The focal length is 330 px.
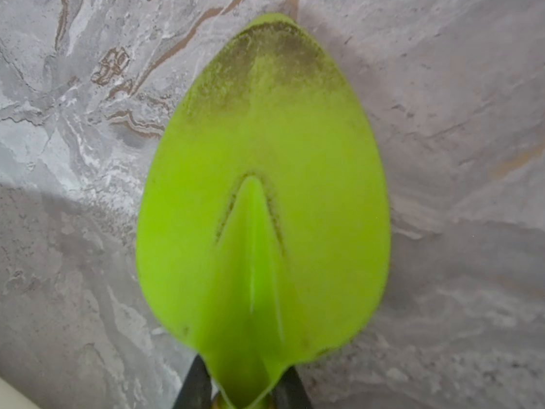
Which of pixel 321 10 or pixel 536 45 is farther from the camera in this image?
pixel 321 10

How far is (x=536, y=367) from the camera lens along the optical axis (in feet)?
0.277

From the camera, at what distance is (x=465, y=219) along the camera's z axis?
3.56 inches

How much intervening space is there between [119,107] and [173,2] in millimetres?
49

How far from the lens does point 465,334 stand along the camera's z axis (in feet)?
0.293

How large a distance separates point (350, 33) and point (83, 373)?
0.162 m

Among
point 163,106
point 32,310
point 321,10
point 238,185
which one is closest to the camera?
point 238,185

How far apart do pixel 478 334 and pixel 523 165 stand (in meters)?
0.041

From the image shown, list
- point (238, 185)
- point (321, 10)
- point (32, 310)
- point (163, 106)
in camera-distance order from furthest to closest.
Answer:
point (32, 310) → point (163, 106) → point (321, 10) → point (238, 185)

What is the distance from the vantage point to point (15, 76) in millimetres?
171

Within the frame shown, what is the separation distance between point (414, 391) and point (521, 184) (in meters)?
0.057

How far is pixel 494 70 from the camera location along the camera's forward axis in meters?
0.090

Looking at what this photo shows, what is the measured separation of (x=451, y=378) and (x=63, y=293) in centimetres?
15.2

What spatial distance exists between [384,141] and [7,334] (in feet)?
0.632

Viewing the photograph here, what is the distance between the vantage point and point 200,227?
8.3cm

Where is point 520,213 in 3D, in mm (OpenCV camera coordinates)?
(61, 2, 87)

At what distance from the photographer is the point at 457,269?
0.297ft

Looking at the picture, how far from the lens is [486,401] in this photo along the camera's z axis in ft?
0.286

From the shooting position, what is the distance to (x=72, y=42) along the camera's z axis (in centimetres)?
15.5

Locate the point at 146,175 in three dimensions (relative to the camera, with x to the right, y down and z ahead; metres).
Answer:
(-0.053, -0.011, 0.131)

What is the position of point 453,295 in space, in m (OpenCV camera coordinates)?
(0.047, 0.022, 0.091)

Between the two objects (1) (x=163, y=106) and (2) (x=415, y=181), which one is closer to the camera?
(2) (x=415, y=181)

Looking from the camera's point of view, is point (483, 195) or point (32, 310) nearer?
point (483, 195)
